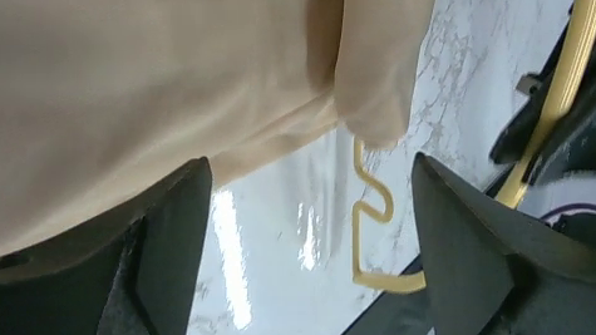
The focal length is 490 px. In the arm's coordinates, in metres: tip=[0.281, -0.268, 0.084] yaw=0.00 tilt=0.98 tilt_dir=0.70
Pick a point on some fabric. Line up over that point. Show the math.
Fabric: at (138, 1)
Where the gripper would land: (196, 127)
Offset right in the image: about -0.016 m
Offset up in the image: about 0.048 m
Image right, in the arm's axes = (cos(yaw), sin(yaw)) = (cos(0.00), sin(0.00)) = (1.000, 0.000)
Image up, in the arm's axes = (-sin(yaw), cos(yaw)) = (0.000, 1.000)
Move = offset right * image right + offset up * image up = -0.016 * (1.000, 0.000) + 0.048 * (0.000, 1.000) = (-0.016, 0.048) m
Target = tip + move = (0.281, -0.268) + (-0.016, 0.048) = (0.265, -0.220) m
Distance to move = sqrt((-0.016)^2 + 0.048^2) = 0.051 m
Lined up before the move (within 0.02 m)? 0.051 >= 0.02, so no
